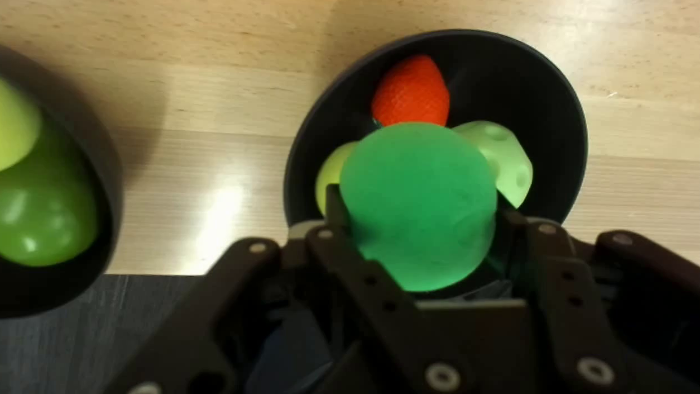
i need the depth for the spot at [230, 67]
Maybe 24.8 cm.
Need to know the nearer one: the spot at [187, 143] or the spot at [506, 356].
The spot at [506, 356] is closer to the camera.
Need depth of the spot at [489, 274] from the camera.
Approximately 27.1 cm.
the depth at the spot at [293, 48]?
Depth: 24.6 cm.
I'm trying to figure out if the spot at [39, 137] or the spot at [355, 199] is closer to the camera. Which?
I'd say the spot at [355, 199].
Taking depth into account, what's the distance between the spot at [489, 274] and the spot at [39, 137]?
They're about 27.8 cm apart.
